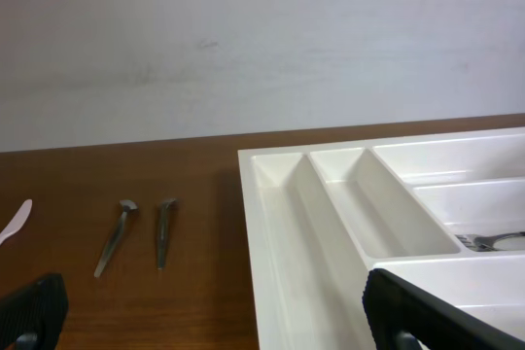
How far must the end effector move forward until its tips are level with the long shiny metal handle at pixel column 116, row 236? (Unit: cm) 23 cm
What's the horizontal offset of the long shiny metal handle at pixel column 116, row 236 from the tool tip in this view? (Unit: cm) 12 cm left
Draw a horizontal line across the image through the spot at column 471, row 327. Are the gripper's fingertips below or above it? above
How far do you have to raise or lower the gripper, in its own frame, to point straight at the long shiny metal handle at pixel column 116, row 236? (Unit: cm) 16 cm down
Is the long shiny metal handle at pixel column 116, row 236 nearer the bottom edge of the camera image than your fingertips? no
